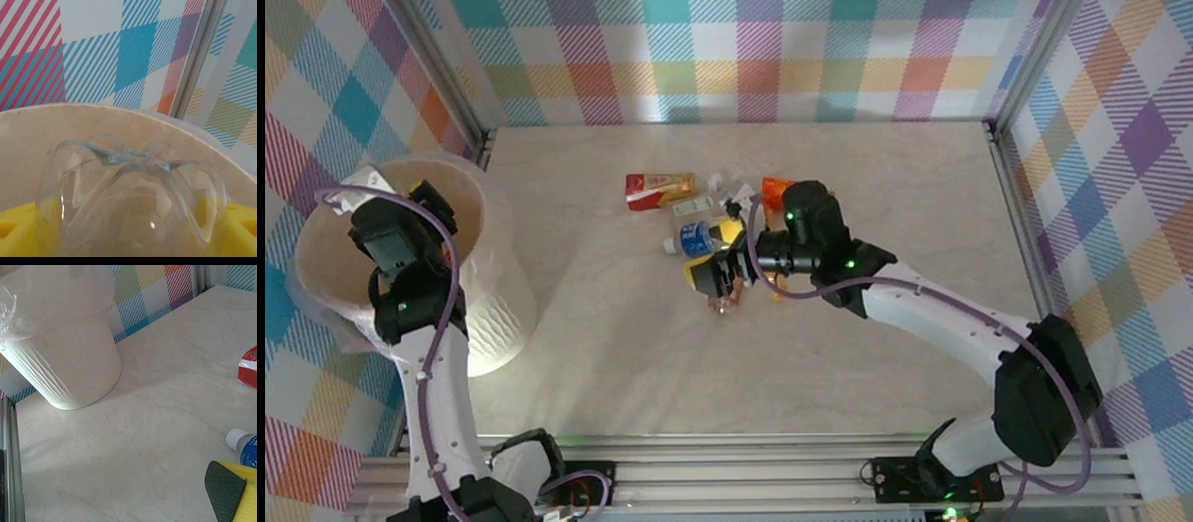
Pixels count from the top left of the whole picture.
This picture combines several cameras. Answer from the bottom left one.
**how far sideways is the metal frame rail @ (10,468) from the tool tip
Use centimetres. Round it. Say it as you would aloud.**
nineteen centimetres left

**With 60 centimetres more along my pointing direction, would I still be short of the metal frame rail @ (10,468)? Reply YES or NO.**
NO

